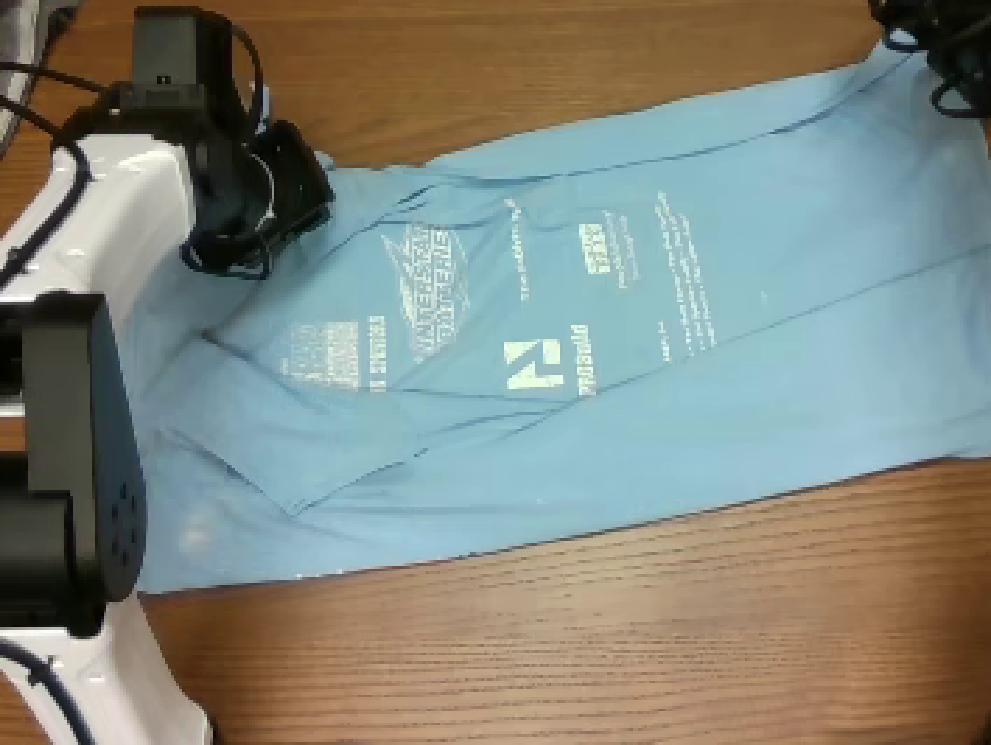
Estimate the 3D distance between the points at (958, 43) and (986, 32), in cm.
2.9
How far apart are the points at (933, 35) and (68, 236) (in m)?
0.57
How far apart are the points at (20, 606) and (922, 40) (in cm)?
63.8
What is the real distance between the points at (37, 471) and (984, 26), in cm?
62.3
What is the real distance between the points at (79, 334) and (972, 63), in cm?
59.7
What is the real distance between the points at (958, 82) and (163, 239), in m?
0.54
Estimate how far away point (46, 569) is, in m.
0.49
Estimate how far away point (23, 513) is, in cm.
48.9
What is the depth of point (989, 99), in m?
0.87
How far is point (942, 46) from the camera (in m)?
0.85
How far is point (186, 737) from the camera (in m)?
0.67
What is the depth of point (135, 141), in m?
0.65
